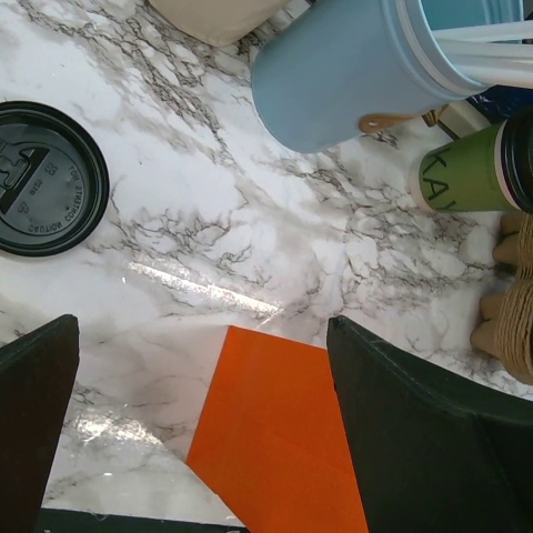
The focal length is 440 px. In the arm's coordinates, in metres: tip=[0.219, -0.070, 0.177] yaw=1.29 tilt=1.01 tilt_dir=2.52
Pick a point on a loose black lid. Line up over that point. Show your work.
Loose black lid: pixel (28, 178)
Spot straight below the gripper: (96, 308)
Gap right in the image: about -0.045 m
Gap up in the image: about 0.083 m
Image right, in the arm's axes = (cos(yaw), sin(yaw)) = (cos(1.29), sin(1.29)) = (0.277, 0.961)
Image up, in the arm's axes = (-sin(yaw), cos(yaw)) = (-0.961, 0.277)
Move = gap right * image right + gap up * image up = -0.045 * (0.277, 0.961) + 0.083 * (-0.961, 0.277) = (-0.092, -0.020) m
New position = tip + move = (0.219, -0.070) + (-0.092, -0.020) = (0.127, -0.090) m
Distance to move = sqrt((-0.092)^2 + (-0.020)^2) = 0.094 m
Already lined up (within 0.02 m)? 0.094 >= 0.02, so no
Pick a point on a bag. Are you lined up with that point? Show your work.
Bag: pixel (291, 433)
Spot straight below the gripper: (96, 308)
Gap right in the image: about 0.089 m
Gap up in the image: about -0.069 m
Image right, in the arm's axes = (cos(yaw), sin(yaw)) = (cos(1.29), sin(1.29)) = (0.277, 0.961)
Image up, in the arm's axes = (-sin(yaw), cos(yaw)) = (-0.961, 0.277)
Move = gap right * image right + gap up * image up = 0.089 * (0.277, 0.961) + (-0.069) * (-0.961, 0.277) = (0.091, 0.066) m
New position = tip + move = (0.219, -0.070) + (0.091, 0.066) = (0.310, -0.004) m
Distance to move = sqrt(0.091^2 + 0.066^2) = 0.112 m
Lined up (within 0.02 m)? 0.112 >= 0.02, so no
